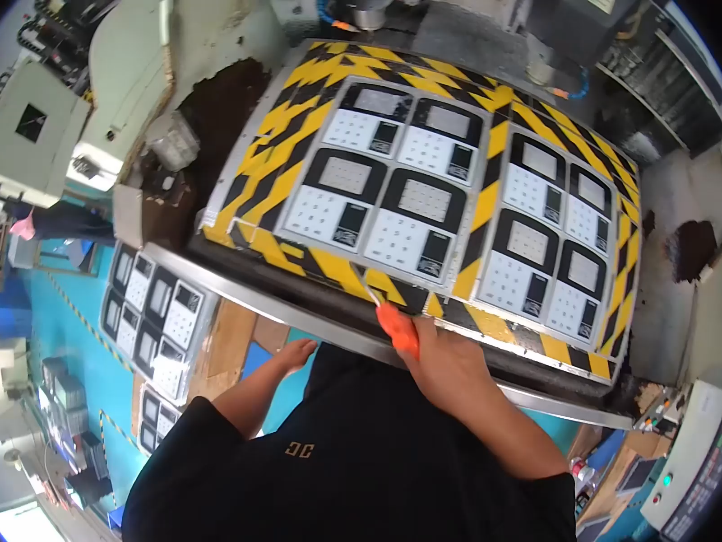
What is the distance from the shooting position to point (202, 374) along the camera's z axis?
0.574m

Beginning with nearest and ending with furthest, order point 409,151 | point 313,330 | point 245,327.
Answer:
point 313,330 → point 409,151 → point 245,327

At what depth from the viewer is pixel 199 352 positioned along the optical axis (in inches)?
22.05

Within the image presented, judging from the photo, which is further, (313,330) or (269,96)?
(269,96)

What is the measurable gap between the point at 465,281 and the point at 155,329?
27.60 inches

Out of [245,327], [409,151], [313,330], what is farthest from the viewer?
[245,327]

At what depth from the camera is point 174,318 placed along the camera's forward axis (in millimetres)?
536

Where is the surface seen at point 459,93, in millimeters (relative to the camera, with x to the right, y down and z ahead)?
(222, -391, 497)

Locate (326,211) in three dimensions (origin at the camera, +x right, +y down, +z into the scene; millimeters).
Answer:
(-62, -107, 491)

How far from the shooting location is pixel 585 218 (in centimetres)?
44.2

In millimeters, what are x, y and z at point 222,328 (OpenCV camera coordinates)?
(-331, 139, 603)

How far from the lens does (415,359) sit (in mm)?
315

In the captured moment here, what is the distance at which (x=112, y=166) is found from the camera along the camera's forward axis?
0.696 m

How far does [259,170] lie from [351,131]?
20.1 cm

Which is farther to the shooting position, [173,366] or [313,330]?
[173,366]

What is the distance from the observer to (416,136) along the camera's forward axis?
0.497 m

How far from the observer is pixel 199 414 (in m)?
0.266

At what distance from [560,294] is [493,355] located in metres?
0.181

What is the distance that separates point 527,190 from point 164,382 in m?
0.932

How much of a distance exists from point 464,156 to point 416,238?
19.8cm

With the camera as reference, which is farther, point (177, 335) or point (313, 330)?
point (177, 335)

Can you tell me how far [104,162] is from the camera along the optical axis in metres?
0.685

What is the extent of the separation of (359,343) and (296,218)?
251 mm
